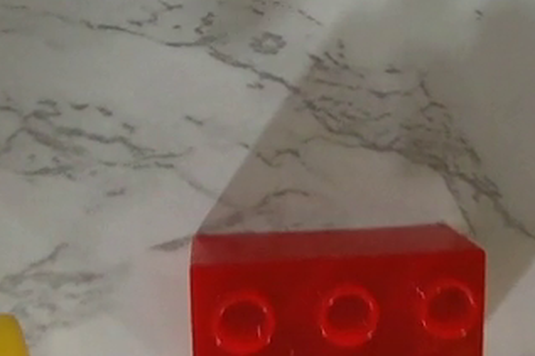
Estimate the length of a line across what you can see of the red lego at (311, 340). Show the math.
True size: about 4.6 cm
Edge pixels: (193, 345), (482, 333)
Size in pixels = sqrt((482 - 193)^2 + (345 - 333)^2) = 289 px
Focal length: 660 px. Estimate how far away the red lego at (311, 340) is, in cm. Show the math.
Distance = focal length * true size / size in pixels = 660 * 4.6 / 289 = 10.5 cm
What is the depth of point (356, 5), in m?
0.118
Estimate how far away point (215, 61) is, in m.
0.116
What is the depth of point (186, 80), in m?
0.115
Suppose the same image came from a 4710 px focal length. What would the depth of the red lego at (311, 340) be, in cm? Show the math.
Distance = focal length * true size / size in pixels = 4710 * 4.6 / 289 = 75.0 cm
